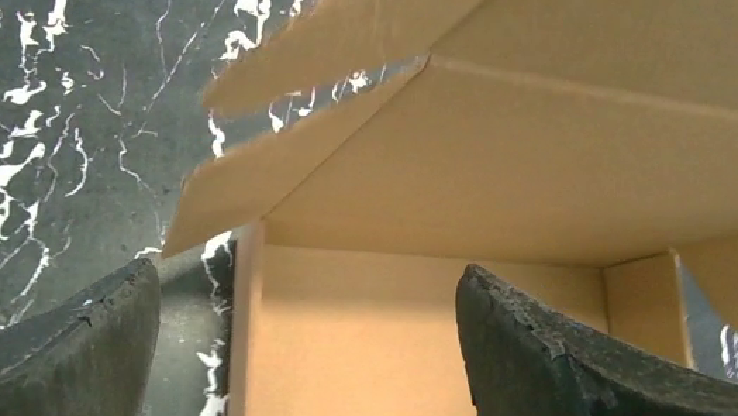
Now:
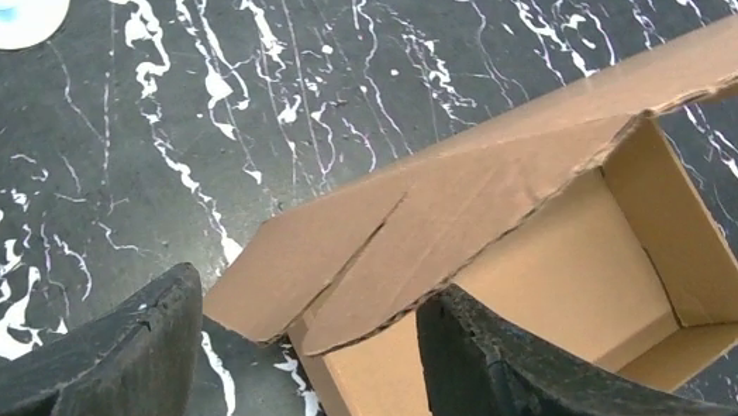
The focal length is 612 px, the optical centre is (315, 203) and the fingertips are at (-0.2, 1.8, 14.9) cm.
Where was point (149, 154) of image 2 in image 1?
[198, 108]
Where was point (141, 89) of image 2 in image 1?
[223, 51]
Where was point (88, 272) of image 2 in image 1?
[84, 175]
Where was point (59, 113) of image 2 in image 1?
[143, 33]
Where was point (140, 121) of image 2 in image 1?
[206, 77]
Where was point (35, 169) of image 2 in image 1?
[95, 67]
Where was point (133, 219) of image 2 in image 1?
[150, 152]
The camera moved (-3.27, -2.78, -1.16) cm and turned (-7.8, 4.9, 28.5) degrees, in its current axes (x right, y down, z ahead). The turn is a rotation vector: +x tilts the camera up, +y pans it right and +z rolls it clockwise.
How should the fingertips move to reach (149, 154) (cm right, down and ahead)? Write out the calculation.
In image 1: (198, 108)
Lens distortion: small
Corrected for the turn = (198, 108) rotated by (7.8, -4.9, -28.5) degrees = (87, 105)
Shift in x = 87 - 149 = -62 px
Pixels from centre = 87 - 315 = -228 px
Depth = (focal length * move right - pixels from centre * move ahead) / shift = (612 * (-3.27) - (-228) * (-1.16)) / (-62) = (-2001.24 - 264.48) / (-62) = -2265.72 / (-62) = 36.5 cm
Right of the camera = (x - centre x) * depth / focal length = (149 - 315) * 36.5 / 612 = -9.9 cm
Down from the camera = (y - centre y) * depth / focal length = (154 - 203) * 36.5 / 612 = -2.9 cm
From the fingertips = (right, down, depth) - fingertips = (-9.9, -2.9, 36.5) - (-0.2, 1.8, 14.9) = (-9.7, -4.7, 21.6) cm
Would the fingertips close on that exact spot? no
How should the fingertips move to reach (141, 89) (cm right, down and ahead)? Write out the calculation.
In image 1: (223, 51)
Lens distortion: small
Corrected for the turn = (223, 51) rotated by (7.8, -4.9, -28.5) degrees = (79, 39)
Shift in x = 79 - 141 = -62 px
Pixels from centre = 79 - 315 = -236 px
Depth = (focal length * move right - pixels from centre * move ahead) / shift = (612 * (-3.27) - (-236) * (-1.16)) / (-62) = (-2001.24 - 273.76) / (-62) = -2275 / (-62) = 36.7 cm
Right of the camera = (x - centre x) * depth / focal length = (141 - 315) * 36.7 / 612 = -10.4 cm
Down from the camera = (y - centre y) * depth / focal length = (89 - 203) * 36.7 / 612 = -6.8 cm
From the fingertips = (right, down, depth) - fingertips = (-10.4, -6.8, 36.7) - (-0.2, 1.8, 14.9) = (-10.2, -8.6, 21.8) cm
Would the fingertips close on that exact spot? no
